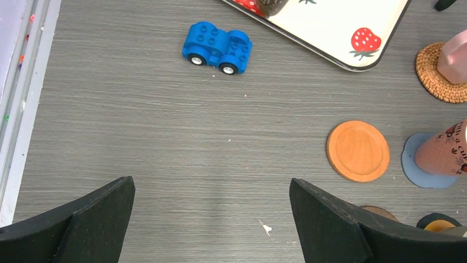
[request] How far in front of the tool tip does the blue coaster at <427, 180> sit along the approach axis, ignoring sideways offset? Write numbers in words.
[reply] twelve centimetres
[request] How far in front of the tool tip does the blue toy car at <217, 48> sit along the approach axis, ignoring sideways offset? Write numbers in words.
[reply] twenty-six centimetres
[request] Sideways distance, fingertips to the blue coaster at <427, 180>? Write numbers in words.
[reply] thirty centimetres to the right
